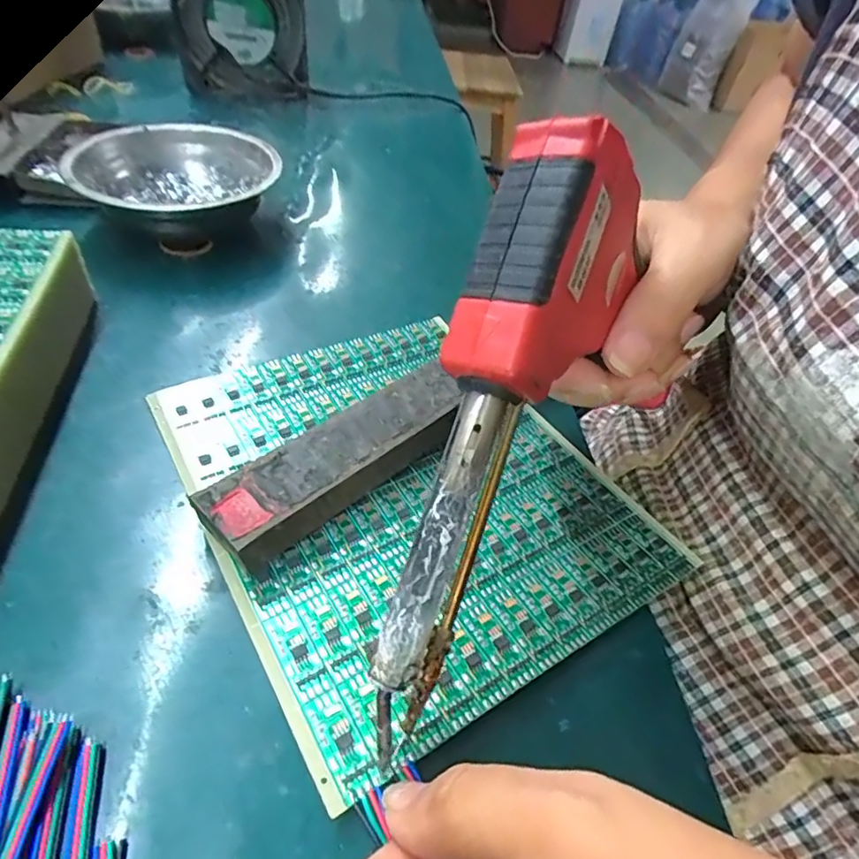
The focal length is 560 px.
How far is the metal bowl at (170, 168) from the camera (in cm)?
38.0
